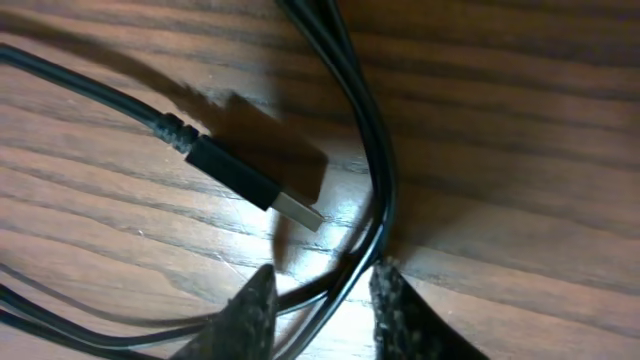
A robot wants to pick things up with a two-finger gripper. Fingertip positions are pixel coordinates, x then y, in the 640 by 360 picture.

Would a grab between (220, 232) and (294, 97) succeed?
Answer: Yes

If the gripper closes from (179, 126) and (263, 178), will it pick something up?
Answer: No

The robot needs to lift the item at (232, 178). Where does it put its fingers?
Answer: [[199, 194], [248, 105]]

